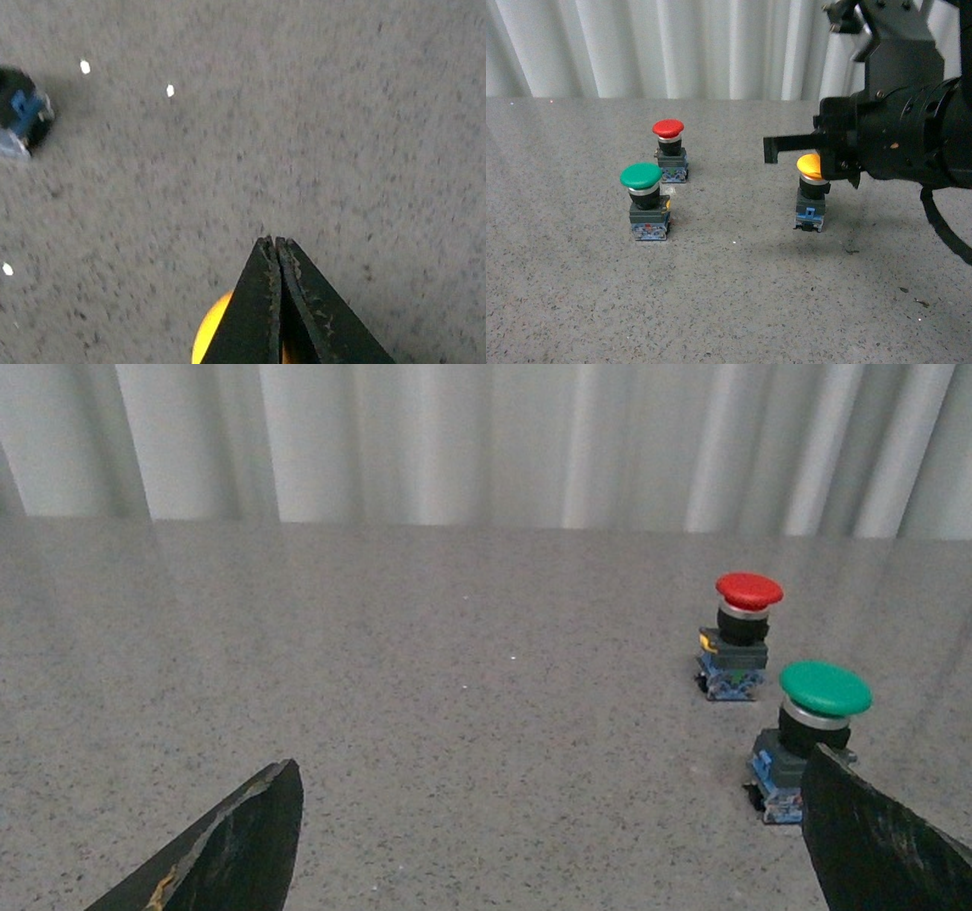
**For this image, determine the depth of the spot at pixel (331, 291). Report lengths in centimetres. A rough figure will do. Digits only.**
8

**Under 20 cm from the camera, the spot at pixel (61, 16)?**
no

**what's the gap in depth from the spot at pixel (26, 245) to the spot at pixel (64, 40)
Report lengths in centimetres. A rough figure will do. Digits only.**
7

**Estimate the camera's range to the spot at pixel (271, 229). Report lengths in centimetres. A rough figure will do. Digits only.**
22

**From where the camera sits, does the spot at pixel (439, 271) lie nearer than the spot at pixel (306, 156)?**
yes

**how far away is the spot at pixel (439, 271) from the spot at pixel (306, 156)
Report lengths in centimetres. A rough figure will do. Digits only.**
8

